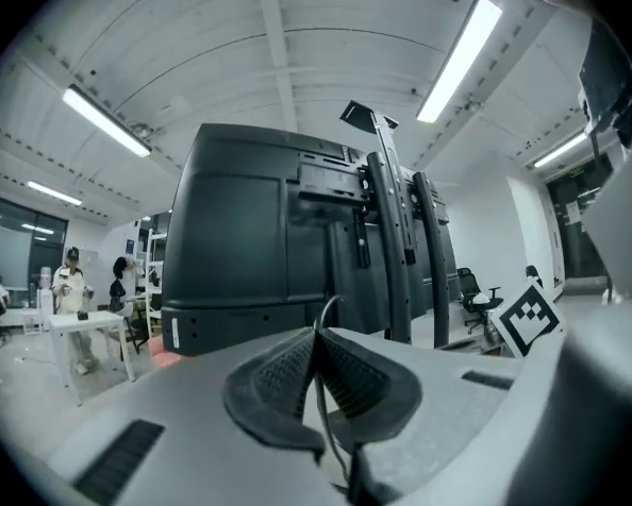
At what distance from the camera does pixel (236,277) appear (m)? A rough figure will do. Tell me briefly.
About 0.34 metres.
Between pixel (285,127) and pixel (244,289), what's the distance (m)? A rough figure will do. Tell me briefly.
My estimate is 1.89 metres.
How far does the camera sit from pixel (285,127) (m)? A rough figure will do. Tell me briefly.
I'd say 1.50 metres.
